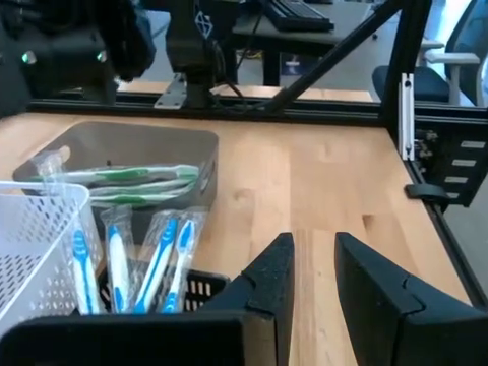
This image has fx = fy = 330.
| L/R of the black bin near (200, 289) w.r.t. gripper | Left. |
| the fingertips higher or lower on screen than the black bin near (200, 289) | Higher. |
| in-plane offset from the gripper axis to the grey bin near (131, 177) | Left by 7.8 inches and down by 2.9 inches. |
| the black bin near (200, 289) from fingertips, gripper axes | Left by 3.2 inches, down by 5.1 inches and forward by 5.7 inches. |
